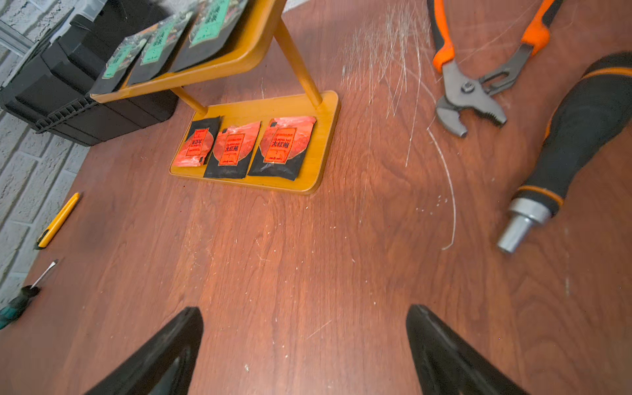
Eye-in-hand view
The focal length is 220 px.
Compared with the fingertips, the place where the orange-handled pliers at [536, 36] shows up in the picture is higher.
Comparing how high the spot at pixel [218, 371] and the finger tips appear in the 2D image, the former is lower.
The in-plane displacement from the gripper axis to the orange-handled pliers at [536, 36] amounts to 8.0 inches right and 4.6 inches up.
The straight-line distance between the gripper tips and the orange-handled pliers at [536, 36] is 11.4 inches.
